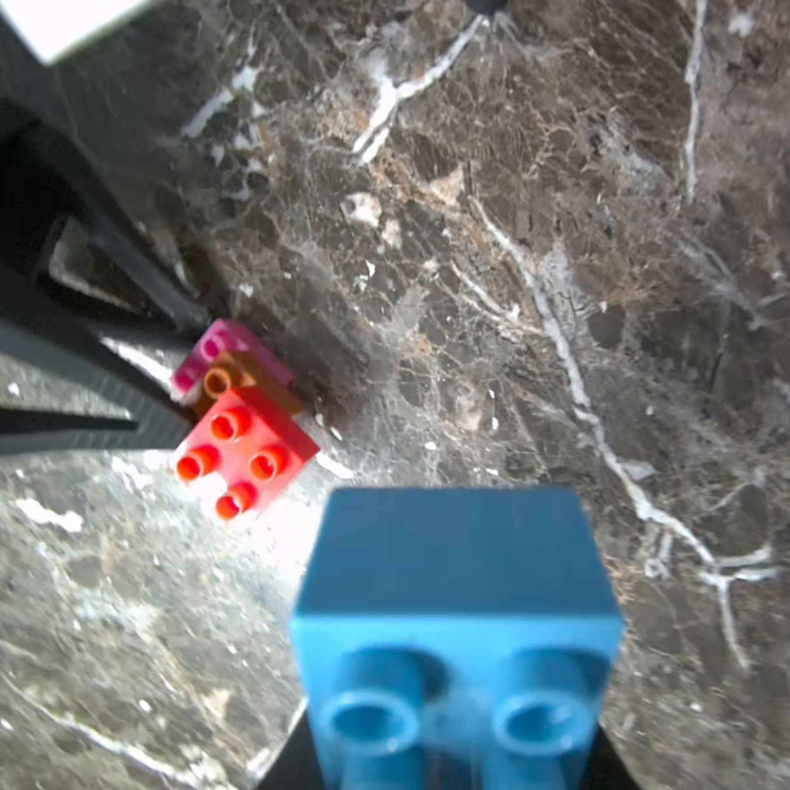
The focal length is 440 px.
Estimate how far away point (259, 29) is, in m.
0.178
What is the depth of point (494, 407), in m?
0.193
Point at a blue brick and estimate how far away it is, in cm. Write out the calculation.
Location: (519, 627)
Opposite edges: (292, 639), (620, 639)
Apparent size = 620 - 292 = 328 px
True size ≈ 3.9 cm
Distance = focal length · true size / apparent size = 440 · 3.9 / 328 = 5.2 cm
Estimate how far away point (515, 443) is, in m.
0.195
